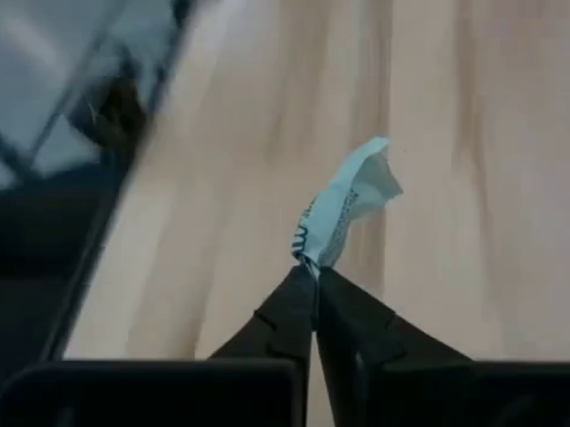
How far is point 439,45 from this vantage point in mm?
240

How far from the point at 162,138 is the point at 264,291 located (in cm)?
15.5

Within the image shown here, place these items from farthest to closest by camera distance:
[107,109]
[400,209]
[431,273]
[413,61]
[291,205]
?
[107,109] → [413,61] → [291,205] → [400,209] → [431,273]

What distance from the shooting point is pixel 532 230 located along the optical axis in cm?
17.1

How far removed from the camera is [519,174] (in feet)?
0.606

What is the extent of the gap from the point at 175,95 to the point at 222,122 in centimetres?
6.4

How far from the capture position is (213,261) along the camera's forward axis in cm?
21.9

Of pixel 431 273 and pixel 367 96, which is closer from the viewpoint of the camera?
pixel 431 273

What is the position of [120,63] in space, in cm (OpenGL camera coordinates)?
(-12.7, 11.6, -29.2)

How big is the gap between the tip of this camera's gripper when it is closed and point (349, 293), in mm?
25

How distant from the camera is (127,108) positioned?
0.281 meters

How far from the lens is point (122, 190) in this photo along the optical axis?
10.83 inches

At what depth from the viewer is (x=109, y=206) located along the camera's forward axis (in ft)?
0.890

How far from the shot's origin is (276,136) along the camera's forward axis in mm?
249

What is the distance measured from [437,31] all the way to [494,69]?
49mm

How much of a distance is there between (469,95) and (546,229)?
0.087 m

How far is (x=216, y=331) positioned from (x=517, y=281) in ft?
0.462

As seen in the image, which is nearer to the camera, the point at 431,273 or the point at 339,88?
the point at 431,273

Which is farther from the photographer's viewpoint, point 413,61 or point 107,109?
point 107,109

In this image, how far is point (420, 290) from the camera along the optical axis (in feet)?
0.572

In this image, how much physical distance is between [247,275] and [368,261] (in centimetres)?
6.4

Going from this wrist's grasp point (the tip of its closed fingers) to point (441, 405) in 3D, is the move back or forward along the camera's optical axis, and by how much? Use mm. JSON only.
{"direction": "back", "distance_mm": 68}

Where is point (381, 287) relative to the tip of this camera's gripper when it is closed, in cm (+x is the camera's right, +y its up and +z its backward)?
(3.8, -1.5, -7.1)

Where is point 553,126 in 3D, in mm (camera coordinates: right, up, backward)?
(131, 43, -191)

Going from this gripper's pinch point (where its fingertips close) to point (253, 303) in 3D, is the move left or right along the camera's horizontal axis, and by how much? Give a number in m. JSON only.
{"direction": "left", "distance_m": 0.023}

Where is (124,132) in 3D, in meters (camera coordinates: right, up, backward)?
(-0.117, 0.059, -0.276)

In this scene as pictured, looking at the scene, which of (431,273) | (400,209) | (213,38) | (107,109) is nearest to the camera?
(431,273)
